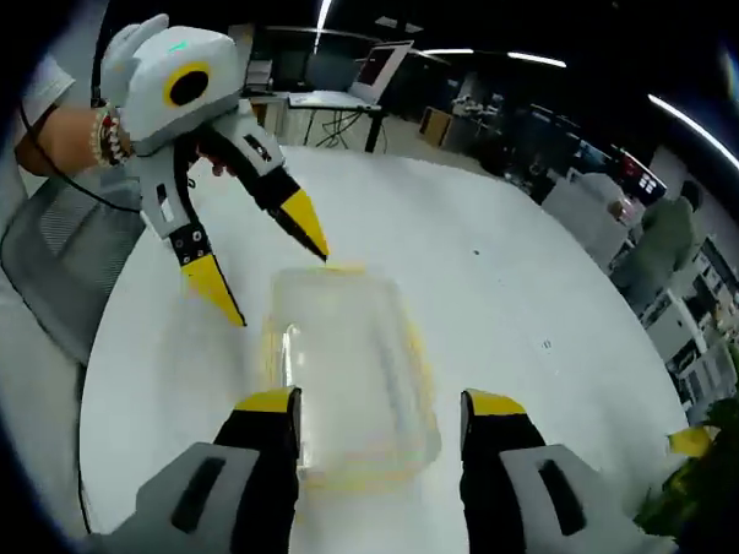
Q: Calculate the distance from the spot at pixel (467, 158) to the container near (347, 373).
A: Roughly 537.2 cm.
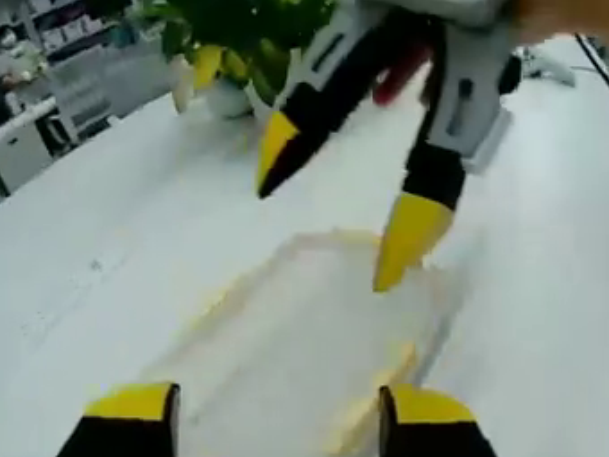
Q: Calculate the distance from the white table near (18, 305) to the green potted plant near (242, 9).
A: Roughly 48.5 cm.
